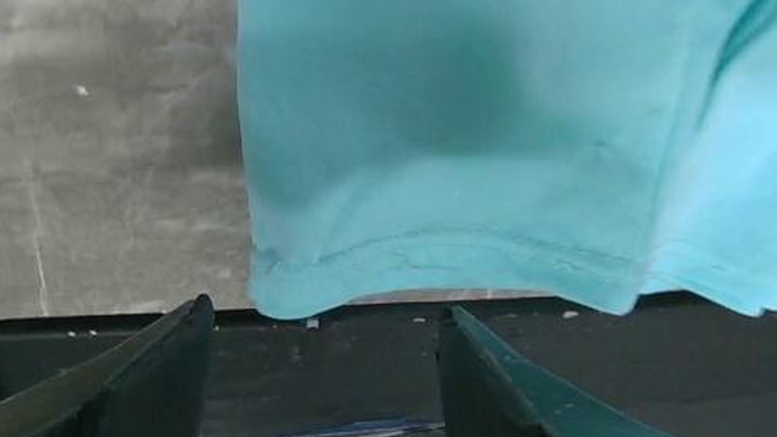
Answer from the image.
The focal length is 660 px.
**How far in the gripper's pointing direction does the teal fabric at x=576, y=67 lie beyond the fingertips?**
Measured along the approach axis, the fingertips are short of the teal fabric at x=576, y=67 by 6.8 cm.

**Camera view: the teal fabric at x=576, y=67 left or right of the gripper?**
With respect to the fingers, the teal fabric at x=576, y=67 is located on the right.

